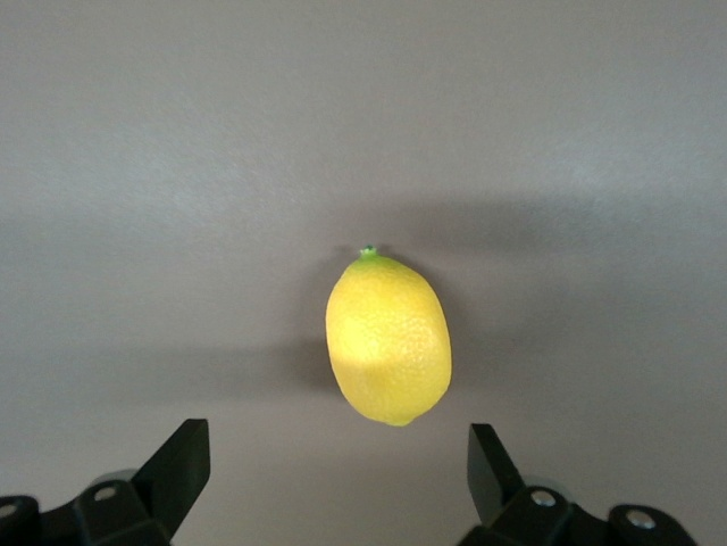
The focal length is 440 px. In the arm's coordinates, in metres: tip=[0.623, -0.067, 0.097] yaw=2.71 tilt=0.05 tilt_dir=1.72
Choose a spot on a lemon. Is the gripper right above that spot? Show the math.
Lemon: pixel (387, 336)
Going straight down, the gripper lands at: (343, 392)
Gap right in the image ≈ 0.021 m
Gap up in the image ≈ 0.031 m
Image right, in the arm's axes = (cos(yaw), sin(yaw)) = (cos(2.71), sin(2.71)) = (-0.908, 0.418)
Image up, in the arm's axes = (-sin(yaw), cos(yaw)) = (-0.418, -0.908)
Move = gap right × image right + gap up × image up = 0.021 × (-0.908, 0.418) + 0.031 × (-0.418, -0.908) = (-0.032, -0.019) m
Target = tip + move = (0.623, -0.067) + (-0.032, -0.019) = (0.591, -0.086) m
Distance to move = √((-0.032)² + (-0.019)²) = 0.037 m
Lined up (within 0.02 m)? 0.037 ≥ 0.02, so no
